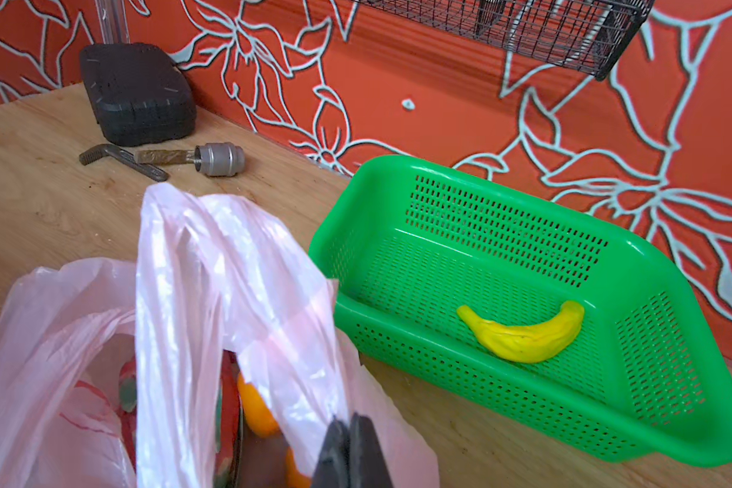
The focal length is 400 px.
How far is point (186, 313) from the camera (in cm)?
11.5
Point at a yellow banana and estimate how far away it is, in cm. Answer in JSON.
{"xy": [522, 344], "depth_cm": 40.5}
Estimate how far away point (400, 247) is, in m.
0.530
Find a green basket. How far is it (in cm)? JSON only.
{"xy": [428, 241], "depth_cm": 54.3}
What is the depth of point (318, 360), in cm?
10.3
